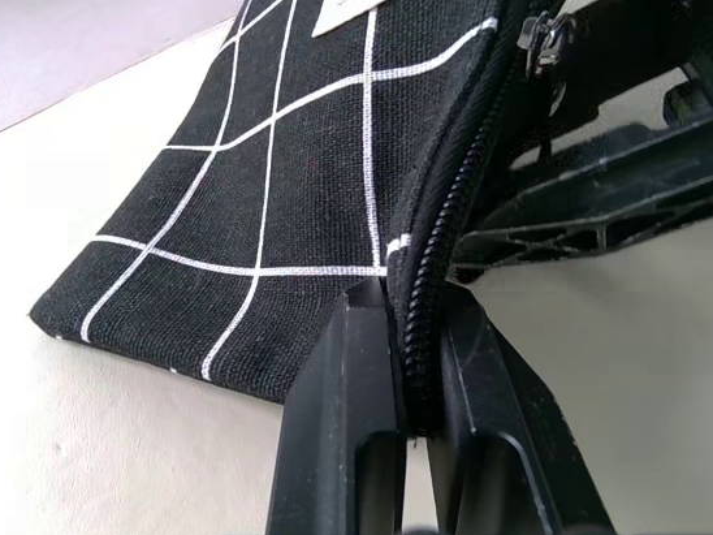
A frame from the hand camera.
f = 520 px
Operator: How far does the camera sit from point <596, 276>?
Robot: That's 15.6 centimetres.
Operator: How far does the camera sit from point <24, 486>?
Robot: That's 12.7 centimetres.
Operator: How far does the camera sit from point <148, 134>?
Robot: That's 17.7 centimetres.
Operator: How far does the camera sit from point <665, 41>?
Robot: That's 11.9 centimetres.
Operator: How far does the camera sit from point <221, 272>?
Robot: That's 13.8 centimetres.
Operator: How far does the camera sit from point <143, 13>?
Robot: That's 20.8 centimetres.
